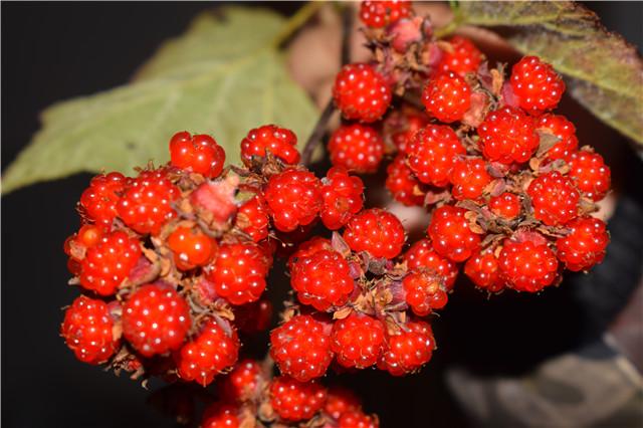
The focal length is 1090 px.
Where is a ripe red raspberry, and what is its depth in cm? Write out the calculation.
Pixel: (156, 319)
Endpoints: (151, 356), (160, 283)
Size in the image = sqrt((160 - 151)^2 + (356 - 283)^2) = 74 px
Actual size ≈ 1.2 cm
Depth = focal length * actual size / size in the image = 1090 * 1.2 / 74 = 17.7 cm
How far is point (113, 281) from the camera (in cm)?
18.3
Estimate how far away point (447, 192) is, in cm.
20.8
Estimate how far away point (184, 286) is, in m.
0.187
